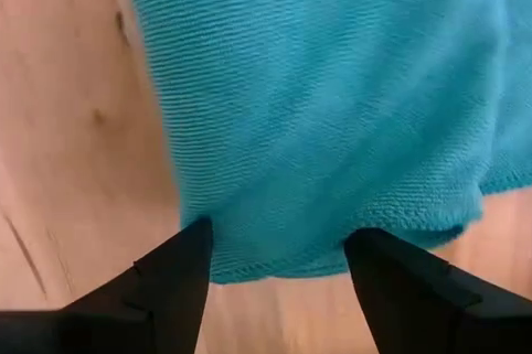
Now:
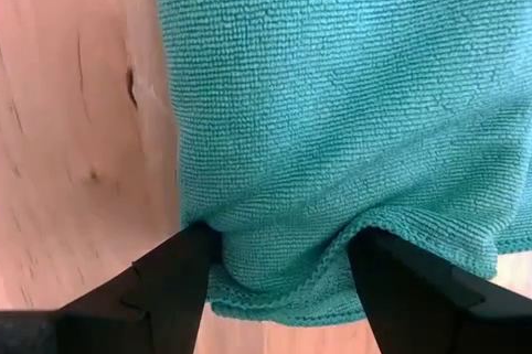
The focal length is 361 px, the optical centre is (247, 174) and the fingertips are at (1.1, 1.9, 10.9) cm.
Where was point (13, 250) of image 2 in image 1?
[38, 198]
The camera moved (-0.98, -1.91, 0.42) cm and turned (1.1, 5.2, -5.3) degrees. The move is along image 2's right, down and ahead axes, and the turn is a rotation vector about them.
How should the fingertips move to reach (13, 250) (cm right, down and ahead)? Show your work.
In image 1: (38, 198)
Lens distortion: small
Corrected for the turn = (38, 198) rotated by (-1.1, -5.2, 5.3) degrees = (-10, 184)
Shift in y = 184 - 250 = -66 px
Pixels from centre = 184 - 174 = 10 px
Depth = (focal length * move down - pixels from centre * move ahead) / shift = (361 * (-1.91) - 10 * 0.42) / (-66) = (-689.51 - 4.2) / (-66) = -693.71 / (-66) = 10.5 cm
Right of the camera = (x - centre x) * depth / focal length = (13 - 247) * 10.5 / 361 = -6.8 cm
Down from the camera = (y - centre y) * depth / focal length = (250 - 174) * 10.5 / 361 = 2.2 cm
From the fingertips = (right, down, depth) - fingertips = (-6.8, 2.2, 10.5) - (1.1, 1.9, 10.9) = (-7.9, 0.3, -0.4) cm
Between the fingers? no
